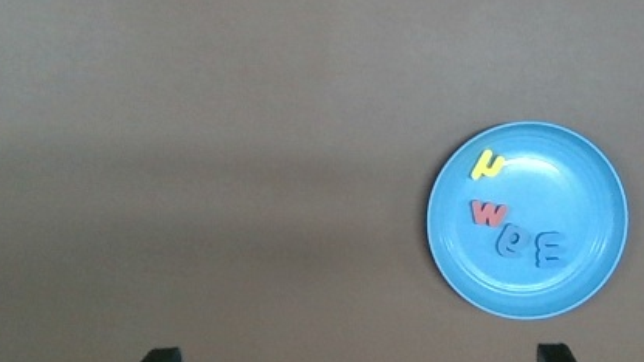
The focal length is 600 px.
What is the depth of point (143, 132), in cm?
61.4
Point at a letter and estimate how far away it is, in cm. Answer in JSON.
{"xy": [488, 214], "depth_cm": 61.1}
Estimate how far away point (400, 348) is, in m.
0.62
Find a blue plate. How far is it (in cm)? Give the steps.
Pixel: (527, 218)
Edge pixels: (428, 220), (627, 220)
Apparent size = 627 - 428 = 199 px
Physical size ≈ 19.9 cm
Distance from the camera = focal length × physical size / apparent size = 600 × 19.9 / 199 = 60.0 cm
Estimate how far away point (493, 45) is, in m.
0.61
